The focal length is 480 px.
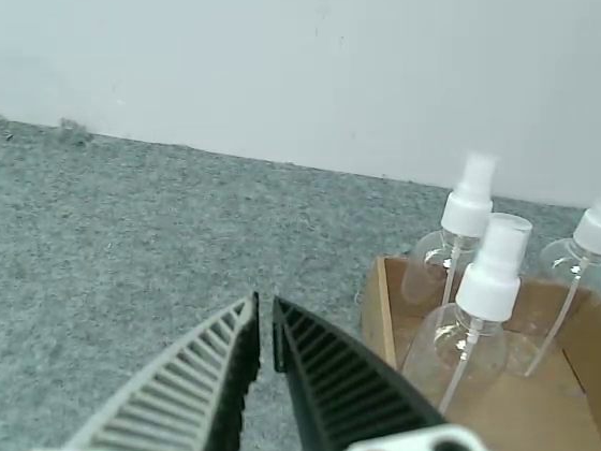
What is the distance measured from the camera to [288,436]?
284 mm

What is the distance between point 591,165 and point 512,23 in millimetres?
196

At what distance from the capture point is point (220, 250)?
408 mm

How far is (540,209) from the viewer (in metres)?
0.553

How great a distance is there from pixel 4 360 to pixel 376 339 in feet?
0.742

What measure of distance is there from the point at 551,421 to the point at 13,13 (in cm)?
56.7

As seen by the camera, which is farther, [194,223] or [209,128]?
[209,128]

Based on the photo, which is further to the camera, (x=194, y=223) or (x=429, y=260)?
(x=194, y=223)

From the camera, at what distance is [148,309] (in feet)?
1.129

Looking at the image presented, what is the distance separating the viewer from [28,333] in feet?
1.028

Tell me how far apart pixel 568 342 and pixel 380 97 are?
28.5cm

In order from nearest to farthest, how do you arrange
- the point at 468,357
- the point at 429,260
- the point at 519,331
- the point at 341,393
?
the point at 341,393, the point at 468,357, the point at 429,260, the point at 519,331

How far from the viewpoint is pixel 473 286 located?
21.4 centimetres

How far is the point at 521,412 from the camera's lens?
1.071 ft

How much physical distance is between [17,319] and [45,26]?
0.970ft

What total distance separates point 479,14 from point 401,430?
0.453 metres

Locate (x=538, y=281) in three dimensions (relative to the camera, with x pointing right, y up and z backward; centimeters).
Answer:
(16.7, -4.0, -33.6)

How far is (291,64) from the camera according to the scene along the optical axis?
1.579 feet

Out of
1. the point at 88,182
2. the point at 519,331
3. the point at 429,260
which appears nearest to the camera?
the point at 429,260

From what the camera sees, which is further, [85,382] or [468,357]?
[85,382]

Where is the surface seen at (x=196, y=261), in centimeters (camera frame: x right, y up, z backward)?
(-8.3, -2.9, -39.2)

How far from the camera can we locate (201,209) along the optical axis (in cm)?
44.9

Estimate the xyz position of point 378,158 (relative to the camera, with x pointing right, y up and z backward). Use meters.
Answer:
(0.088, 0.075, -0.542)
